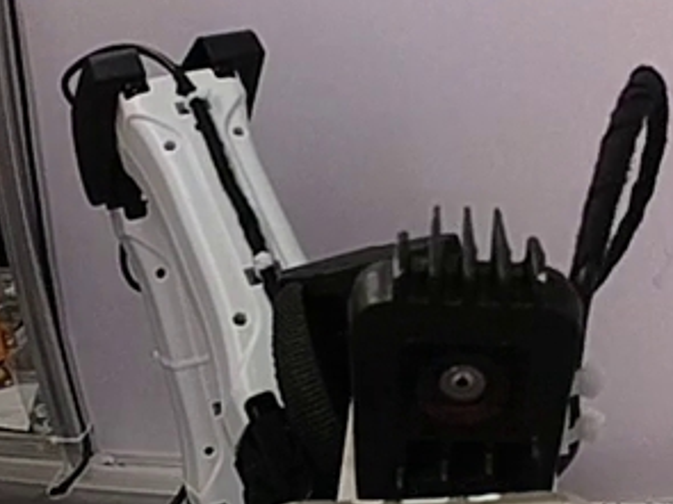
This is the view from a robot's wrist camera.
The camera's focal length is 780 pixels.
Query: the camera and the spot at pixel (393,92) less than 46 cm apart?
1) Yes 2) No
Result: 2
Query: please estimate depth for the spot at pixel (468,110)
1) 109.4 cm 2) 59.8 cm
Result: 2
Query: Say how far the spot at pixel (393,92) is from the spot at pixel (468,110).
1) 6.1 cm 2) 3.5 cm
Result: 1
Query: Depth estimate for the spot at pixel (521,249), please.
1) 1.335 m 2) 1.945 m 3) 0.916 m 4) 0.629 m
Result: 4
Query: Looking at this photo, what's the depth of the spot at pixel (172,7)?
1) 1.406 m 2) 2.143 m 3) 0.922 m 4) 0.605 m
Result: 4
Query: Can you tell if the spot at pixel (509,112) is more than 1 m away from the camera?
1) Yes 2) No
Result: 2
